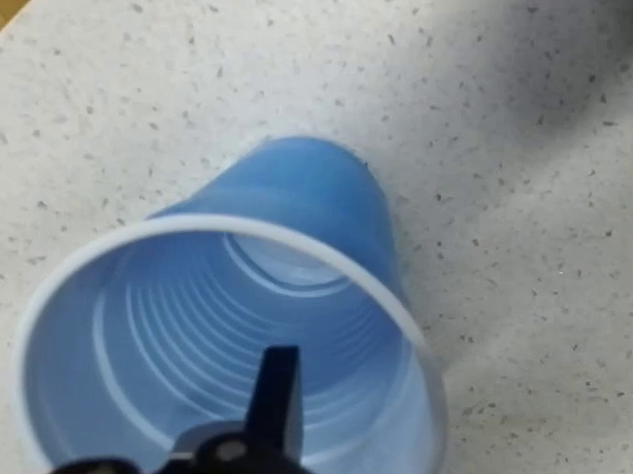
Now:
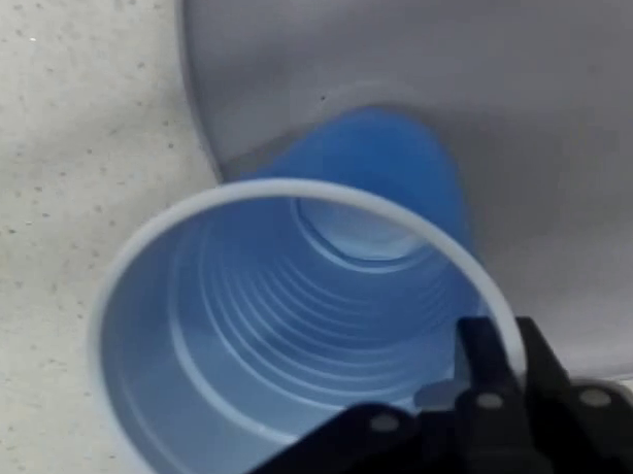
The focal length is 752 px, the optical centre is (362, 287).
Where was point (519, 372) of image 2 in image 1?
on the gripper
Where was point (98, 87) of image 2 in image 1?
out of view
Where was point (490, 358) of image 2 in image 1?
on the gripper
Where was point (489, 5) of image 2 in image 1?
out of view
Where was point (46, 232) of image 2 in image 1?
out of view
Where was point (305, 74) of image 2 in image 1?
out of view
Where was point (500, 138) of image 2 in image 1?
out of view
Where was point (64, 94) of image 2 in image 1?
out of view
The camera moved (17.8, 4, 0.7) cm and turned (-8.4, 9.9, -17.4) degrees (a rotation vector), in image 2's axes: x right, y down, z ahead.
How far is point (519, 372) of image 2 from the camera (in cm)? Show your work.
Match in image 1: it moves with the camera, so can't triangulate
Depth ≈ 13.8 cm
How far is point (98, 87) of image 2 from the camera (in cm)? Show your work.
Match in image 1: out of view, so can't triangulate
Depth ≈ 26.5 cm
